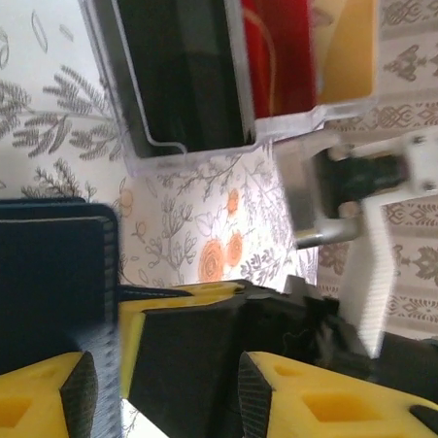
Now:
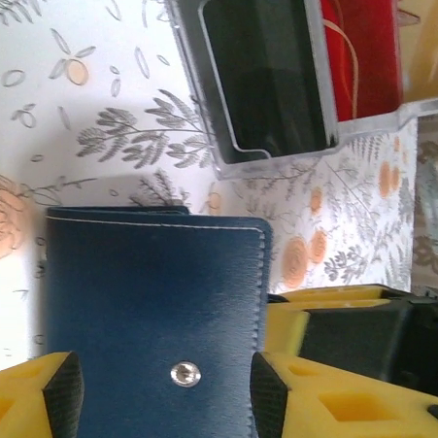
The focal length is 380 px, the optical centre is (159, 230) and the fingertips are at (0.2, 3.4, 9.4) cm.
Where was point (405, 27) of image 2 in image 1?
[319, 26]
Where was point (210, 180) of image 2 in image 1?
[121, 175]
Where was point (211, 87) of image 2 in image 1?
[122, 71]
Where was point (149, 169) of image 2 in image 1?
[46, 158]
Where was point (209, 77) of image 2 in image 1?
[120, 59]
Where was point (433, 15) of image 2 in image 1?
[345, 15]
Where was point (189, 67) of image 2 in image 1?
[98, 46]
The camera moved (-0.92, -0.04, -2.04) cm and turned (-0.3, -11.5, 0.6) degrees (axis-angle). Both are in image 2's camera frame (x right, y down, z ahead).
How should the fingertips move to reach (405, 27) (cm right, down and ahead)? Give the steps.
Match in image 1: (319, 26)
Lens distortion: small
Without the rotation = (319, 26) rotated by (0.3, 11.5, -0.6) degrees = (417, -3)
Disparity in y = -3 − 27 = -30 px
Pixels from centre = -3 − 230 = -233 px
Depth = (focal length × move down − pixels from centre × move ahead) ÷ disparity = (380 × (-0.04) − (-233) × (-2.04)) ÷ (-30) = (-15.2 − 475.32) ÷ (-30) = -490.52 ÷ (-30) = 16.4 cm
Right of the camera ≈ 10.8 cm
Down from the camera ≈ -8.9 cm
From the fingertips = (right, down, depth) − fingertips = (10.8, -8.9, 16.4) − (0.2, 3.4, 9.4) = (10.6, -12.3, 7.0) cm
Would the fingertips close on that exact spot? no
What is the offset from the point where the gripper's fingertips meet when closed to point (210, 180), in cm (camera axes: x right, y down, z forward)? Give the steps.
Match in image 1: (121, 175)
Lens distortion: small
Without the rotation = (121, 175) rotated by (0.3, 11.5, -0.6) degrees = (197, 173)
Disparity in x = 197 − 210 = -13 px
Pixels from centre = 197 − 159 = 38 px
Depth = (focal length × move right − pixels from centre × move ahead) ÷ disparity = (380 × (-0.92) − 38 × (-2.04)) ÷ (-13) = (-349.6 − (-77.52)) ÷ (-13) = -272.08 ÷ (-13) = 20.9 cm
Right of the camera = (x − centre x) × depth ÷ focal length = (210 − 159) × 20.9 ÷ 380 = 2.8 cm
Down from the camera = (y − centre y) × depth ÷ focal length = (180 − 230) × 20.9 ÷ 380 = -2.8 cm
From the fingertips = (right, down, depth) − fingertips = (2.8, -2.8, 20.9) − (0.2, 3.4, 9.4) = (2.6, -6.2, 11.5) cm
Would the fingertips close on that exact spot? no
